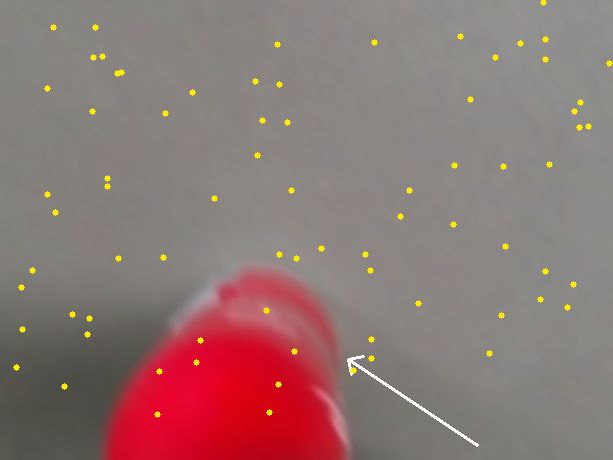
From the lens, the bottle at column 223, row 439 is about 15 centimetres away.
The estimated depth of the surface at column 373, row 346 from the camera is 29 centimetres.
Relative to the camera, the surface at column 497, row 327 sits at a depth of 29 centimetres.
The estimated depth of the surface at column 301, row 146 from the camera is 29 centimetres.
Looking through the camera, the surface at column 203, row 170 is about 29 centimetres away.
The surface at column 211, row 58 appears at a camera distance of 29 centimetres.
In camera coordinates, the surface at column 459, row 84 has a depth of 29 centimetres.
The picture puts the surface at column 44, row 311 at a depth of 29 centimetres.
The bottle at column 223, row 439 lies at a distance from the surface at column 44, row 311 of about 16 centimetres.
